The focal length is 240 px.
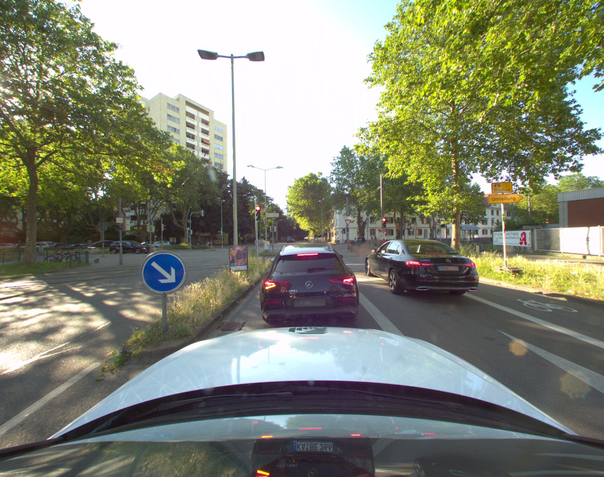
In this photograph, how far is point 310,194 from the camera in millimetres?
65745

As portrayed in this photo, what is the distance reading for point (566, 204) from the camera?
65.5 feet

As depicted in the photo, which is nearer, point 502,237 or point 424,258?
point 424,258

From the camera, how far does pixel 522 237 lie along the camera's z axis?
60.8 ft

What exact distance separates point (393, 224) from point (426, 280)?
5681cm

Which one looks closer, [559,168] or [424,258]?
[424,258]

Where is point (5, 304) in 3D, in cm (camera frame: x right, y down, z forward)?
(-804, 176, 648)

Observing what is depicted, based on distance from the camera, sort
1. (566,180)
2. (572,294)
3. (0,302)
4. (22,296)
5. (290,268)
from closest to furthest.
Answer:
(290,268) < (572,294) < (0,302) < (22,296) < (566,180)

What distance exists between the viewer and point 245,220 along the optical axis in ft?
191

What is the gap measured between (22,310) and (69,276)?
6824mm

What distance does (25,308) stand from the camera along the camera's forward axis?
6.00 metres

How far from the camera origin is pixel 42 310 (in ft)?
18.9

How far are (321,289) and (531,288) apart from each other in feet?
22.9

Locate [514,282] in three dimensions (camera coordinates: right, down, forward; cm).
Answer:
(668, 136, 732)

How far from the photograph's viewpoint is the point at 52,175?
1562cm

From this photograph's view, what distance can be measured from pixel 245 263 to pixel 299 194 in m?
60.3

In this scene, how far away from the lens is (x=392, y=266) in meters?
6.32

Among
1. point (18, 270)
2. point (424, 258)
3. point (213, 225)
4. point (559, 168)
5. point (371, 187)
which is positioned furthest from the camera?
point (213, 225)

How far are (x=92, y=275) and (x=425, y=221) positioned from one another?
2576 inches

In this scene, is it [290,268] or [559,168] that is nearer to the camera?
[290,268]

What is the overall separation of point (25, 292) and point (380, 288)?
11425 mm

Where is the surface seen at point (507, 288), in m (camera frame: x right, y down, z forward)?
(6.02, 1.45, 6.82)

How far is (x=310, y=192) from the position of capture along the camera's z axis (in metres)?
62.2
